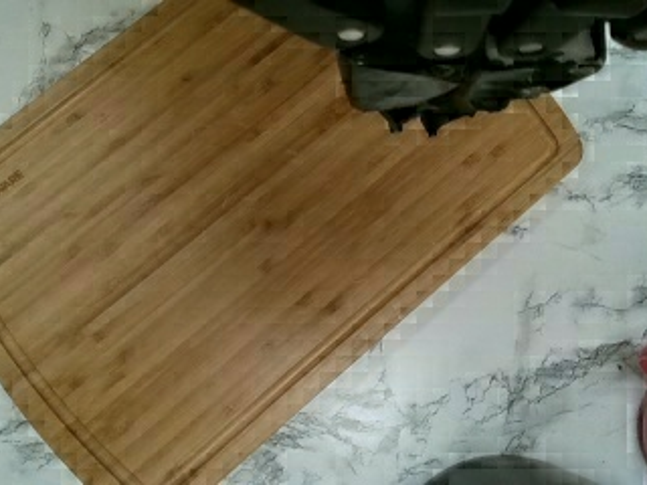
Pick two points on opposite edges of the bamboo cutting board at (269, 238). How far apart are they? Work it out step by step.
Actual span ≈ 29.7 cm
Edges: (102, 48), (367, 348)
Span in pixels = sqrt((367 - 102)^2 + (348 - 48)^2) = 400 px
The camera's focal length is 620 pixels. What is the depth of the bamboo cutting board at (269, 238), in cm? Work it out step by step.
Distance = focal length * actual span / span in pixels = 620 * 29.7 / 400 = 46.0 cm
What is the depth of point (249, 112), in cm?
45.5
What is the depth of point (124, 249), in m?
0.438
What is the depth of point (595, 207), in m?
0.446
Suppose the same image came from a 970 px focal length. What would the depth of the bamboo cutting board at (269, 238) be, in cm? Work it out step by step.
Distance = focal length * actual span / span in pixels = 970 * 29.7 / 400 = 72.0 cm
